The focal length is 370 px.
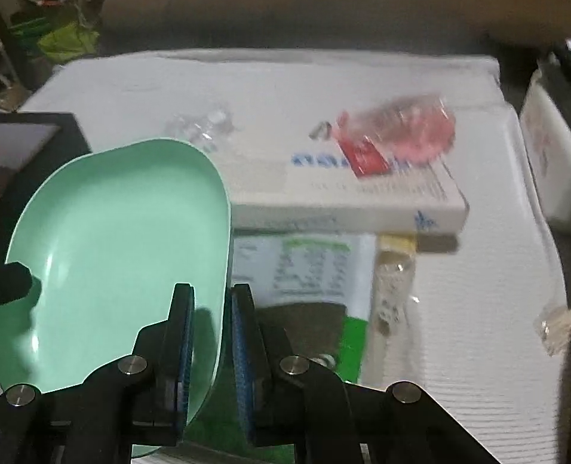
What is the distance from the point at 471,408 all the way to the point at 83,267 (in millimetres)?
278

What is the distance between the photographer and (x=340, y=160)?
0.344 m

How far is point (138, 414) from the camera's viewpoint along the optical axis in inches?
2.59

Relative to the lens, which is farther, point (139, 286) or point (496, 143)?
point (496, 143)

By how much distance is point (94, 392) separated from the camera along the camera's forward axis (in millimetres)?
64

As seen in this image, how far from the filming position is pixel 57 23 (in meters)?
1.155

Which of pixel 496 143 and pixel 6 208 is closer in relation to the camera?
pixel 6 208

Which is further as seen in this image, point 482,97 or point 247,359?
point 482,97

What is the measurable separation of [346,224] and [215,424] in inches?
6.95

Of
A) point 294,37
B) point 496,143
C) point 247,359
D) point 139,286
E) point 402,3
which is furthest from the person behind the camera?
point 294,37

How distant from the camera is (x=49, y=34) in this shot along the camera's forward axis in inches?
44.50

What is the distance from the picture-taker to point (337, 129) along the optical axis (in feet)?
1.398

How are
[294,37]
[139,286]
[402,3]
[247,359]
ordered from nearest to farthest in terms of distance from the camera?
[247,359] < [139,286] < [402,3] < [294,37]

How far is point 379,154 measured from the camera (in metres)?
0.342

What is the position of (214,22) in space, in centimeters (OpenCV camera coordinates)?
(-18.6, -61.3, 93.5)

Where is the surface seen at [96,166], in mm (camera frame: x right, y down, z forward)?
(-94, -32, 165)

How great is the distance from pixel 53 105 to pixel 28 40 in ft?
4.064

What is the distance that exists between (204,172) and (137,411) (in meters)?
0.102

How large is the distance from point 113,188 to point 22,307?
0.080 metres

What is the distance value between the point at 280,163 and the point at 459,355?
0.768 ft

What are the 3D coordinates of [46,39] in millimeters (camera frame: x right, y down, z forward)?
(-966, -805, 1132)

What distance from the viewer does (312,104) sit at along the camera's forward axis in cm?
45.9

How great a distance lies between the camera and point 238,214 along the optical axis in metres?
0.296
